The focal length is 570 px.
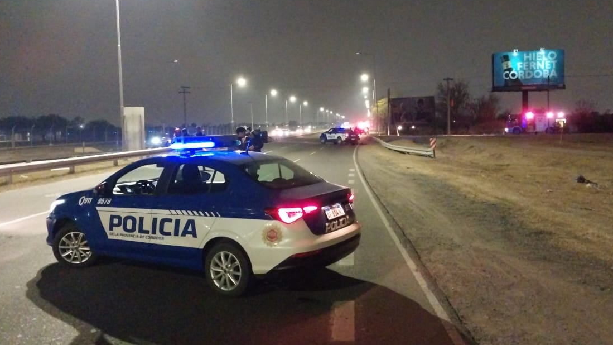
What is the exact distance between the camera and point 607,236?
9507 mm

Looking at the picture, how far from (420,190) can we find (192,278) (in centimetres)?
1108

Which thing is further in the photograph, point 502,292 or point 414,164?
point 414,164

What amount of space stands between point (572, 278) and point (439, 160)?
82.8ft

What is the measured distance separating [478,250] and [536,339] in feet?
12.3

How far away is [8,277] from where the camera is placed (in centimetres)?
746

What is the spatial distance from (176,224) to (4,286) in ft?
7.62

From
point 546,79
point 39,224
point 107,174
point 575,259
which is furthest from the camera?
point 546,79

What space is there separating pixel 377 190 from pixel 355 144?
124ft

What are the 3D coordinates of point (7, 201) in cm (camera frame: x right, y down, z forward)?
(-812, 78, 1575)

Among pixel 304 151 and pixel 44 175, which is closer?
pixel 44 175

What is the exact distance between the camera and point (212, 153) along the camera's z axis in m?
7.47

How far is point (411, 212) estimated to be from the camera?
12684mm

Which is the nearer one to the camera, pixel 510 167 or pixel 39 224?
pixel 39 224

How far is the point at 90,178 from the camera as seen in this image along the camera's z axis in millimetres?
22814

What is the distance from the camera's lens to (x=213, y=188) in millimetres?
6585

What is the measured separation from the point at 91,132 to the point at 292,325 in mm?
49660

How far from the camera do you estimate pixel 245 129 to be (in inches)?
611

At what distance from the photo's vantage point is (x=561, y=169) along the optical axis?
23632 millimetres

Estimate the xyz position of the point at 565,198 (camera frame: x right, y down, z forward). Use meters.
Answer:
(7.01, 0.70, 15.24)

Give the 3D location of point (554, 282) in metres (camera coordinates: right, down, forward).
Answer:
(2.99, 1.32, 6.82)

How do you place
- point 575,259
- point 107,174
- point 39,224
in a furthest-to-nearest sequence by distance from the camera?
1. point 107,174
2. point 39,224
3. point 575,259

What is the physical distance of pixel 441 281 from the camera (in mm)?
6967
